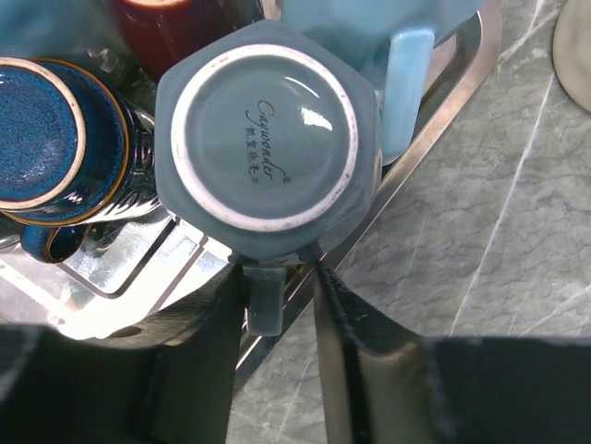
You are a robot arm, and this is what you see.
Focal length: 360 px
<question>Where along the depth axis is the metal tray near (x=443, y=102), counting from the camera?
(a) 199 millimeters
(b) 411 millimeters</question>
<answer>(a) 199 millimeters</answer>
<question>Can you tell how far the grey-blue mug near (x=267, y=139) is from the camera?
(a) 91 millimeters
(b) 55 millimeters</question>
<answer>(a) 91 millimeters</answer>
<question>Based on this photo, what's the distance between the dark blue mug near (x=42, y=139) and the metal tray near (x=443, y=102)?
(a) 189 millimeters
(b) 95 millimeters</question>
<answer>(a) 189 millimeters</answer>
